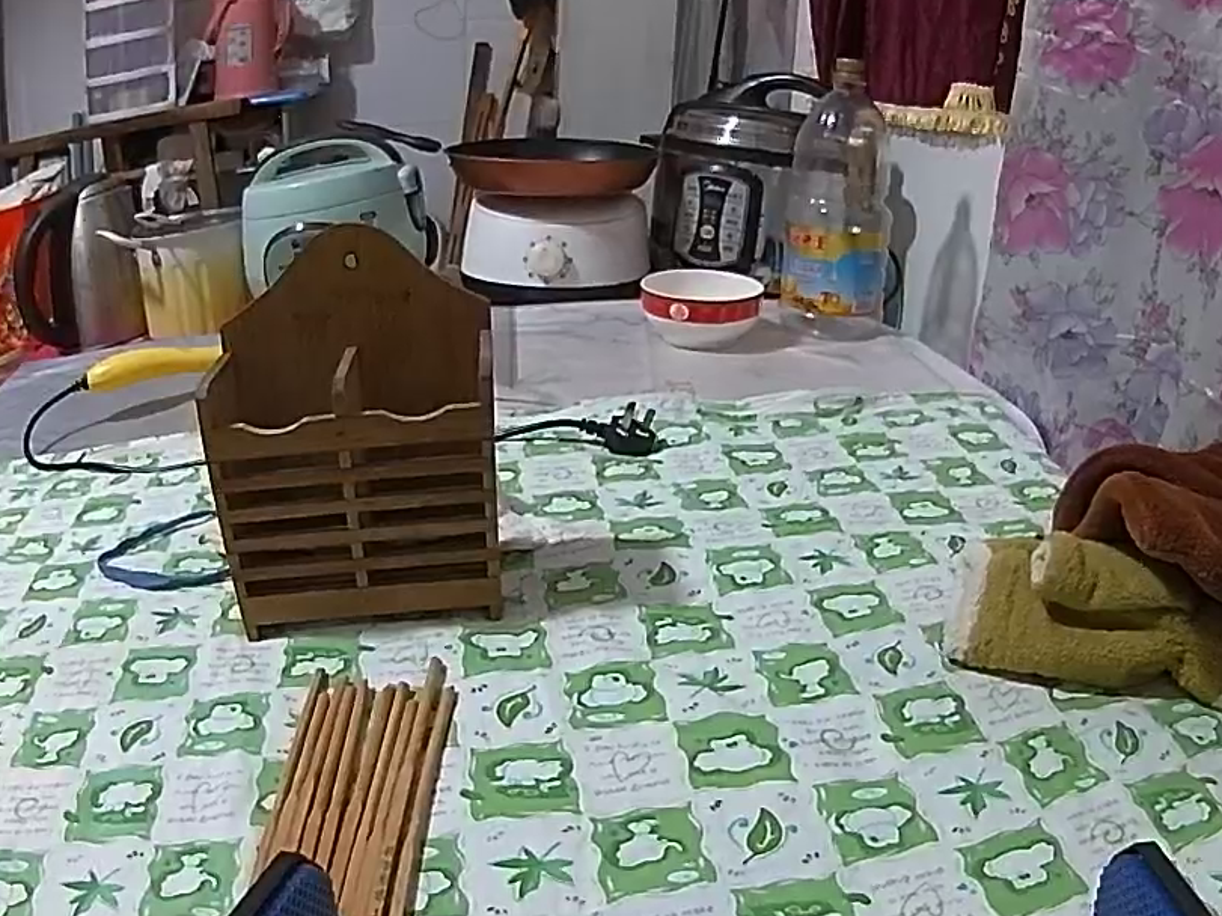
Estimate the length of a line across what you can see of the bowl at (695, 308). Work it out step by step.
Actual size ≈ 11.0 cm
Edges: (642, 308), (758, 308)
Size in pixels = 758 − 642 = 116 px
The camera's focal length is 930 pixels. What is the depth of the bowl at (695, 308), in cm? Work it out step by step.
Depth = focal length × actual size ÷ size in pixels = 930 × 11.0 ÷ 116 = 88.2 cm
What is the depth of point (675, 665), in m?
0.450
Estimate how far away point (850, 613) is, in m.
0.495
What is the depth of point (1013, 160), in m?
0.754
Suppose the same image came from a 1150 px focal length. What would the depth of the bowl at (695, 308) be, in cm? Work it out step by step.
Depth = focal length × actual size ÷ size in pixels = 1150 × 11.0 ÷ 116 = 109.1 cm
